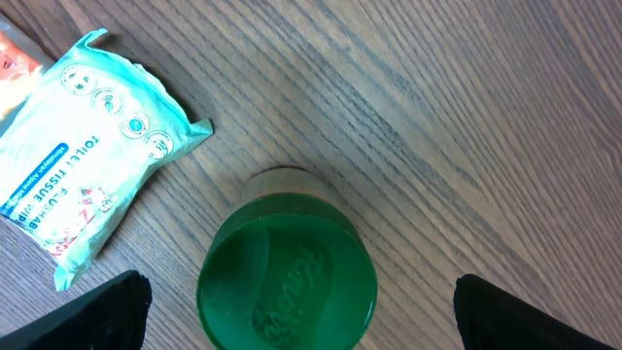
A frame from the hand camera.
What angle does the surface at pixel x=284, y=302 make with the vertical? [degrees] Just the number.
86
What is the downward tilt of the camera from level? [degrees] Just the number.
78
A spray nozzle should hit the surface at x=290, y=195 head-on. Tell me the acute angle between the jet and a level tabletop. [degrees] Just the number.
3
